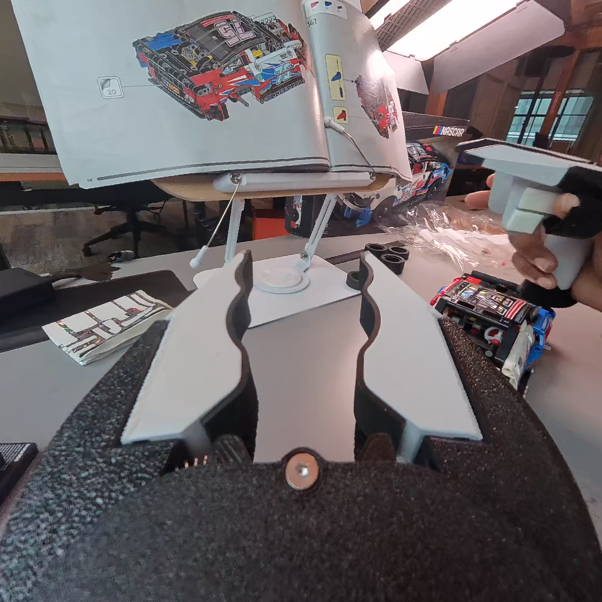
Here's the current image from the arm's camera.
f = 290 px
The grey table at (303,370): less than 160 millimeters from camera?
nope
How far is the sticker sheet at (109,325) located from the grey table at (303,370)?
approx. 213 millimeters
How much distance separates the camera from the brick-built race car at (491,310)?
approx. 274 millimeters
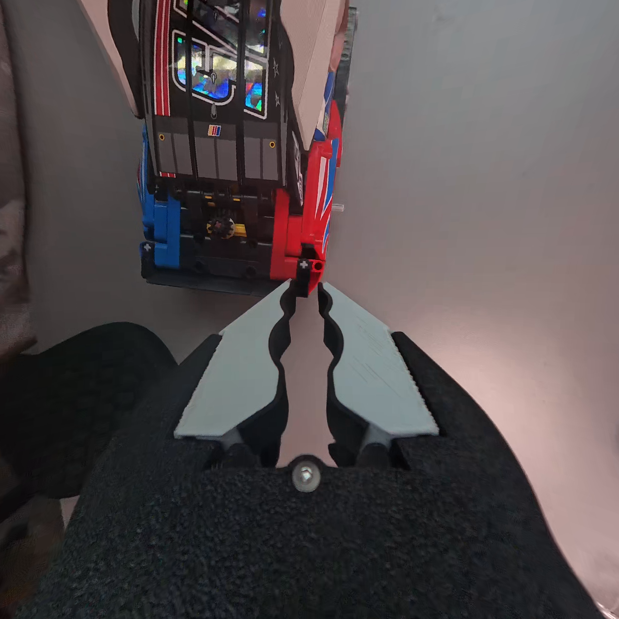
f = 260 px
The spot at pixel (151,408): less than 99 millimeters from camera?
yep
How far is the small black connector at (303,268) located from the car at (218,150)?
approx. 72 millimeters
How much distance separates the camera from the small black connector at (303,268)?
approx. 147 millimeters
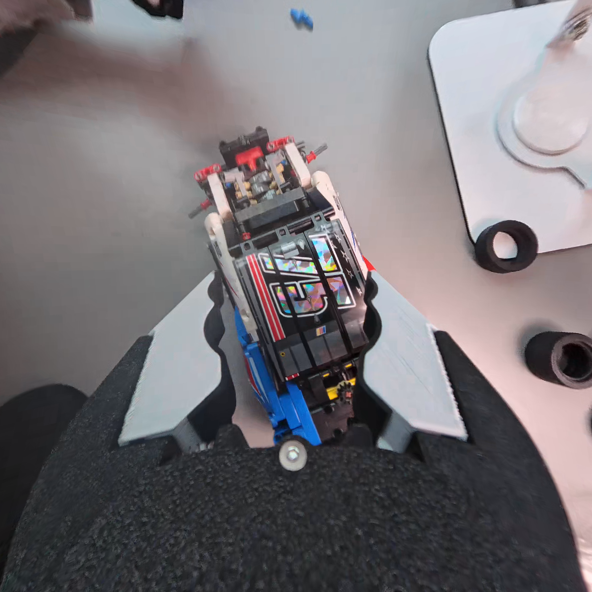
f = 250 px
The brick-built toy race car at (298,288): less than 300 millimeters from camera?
yep
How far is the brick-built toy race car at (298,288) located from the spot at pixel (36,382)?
approx. 252 millimeters
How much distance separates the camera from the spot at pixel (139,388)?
approx. 69 millimeters
